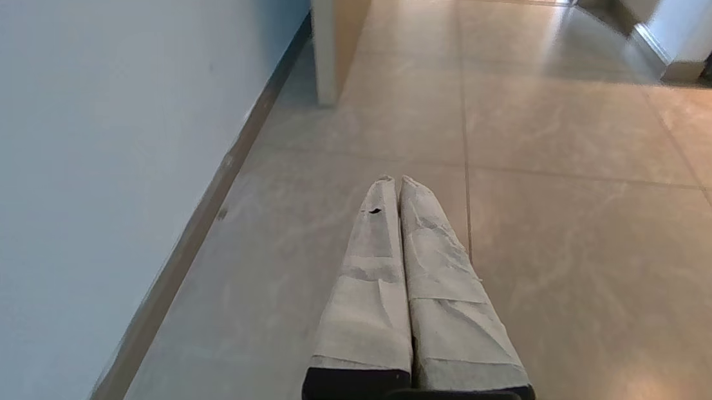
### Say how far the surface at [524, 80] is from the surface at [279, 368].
About 127.8 centimetres.

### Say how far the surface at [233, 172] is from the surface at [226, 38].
About 32.8 centimetres.

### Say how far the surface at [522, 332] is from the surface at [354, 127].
About 75.3 centimetres.

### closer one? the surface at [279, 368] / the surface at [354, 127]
The surface at [279, 368].

